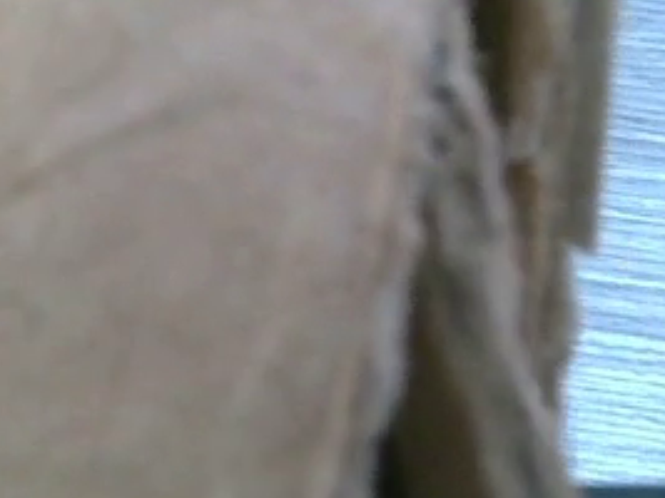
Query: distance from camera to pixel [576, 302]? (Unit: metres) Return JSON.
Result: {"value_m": 0.219}
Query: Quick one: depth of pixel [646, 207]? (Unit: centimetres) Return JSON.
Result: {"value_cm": 22.1}
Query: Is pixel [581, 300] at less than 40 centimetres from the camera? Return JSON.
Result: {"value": true}
